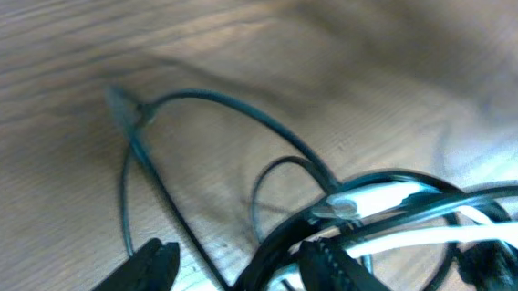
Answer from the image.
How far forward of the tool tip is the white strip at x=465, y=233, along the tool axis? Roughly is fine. 1 centimeter
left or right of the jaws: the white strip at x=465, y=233 Right
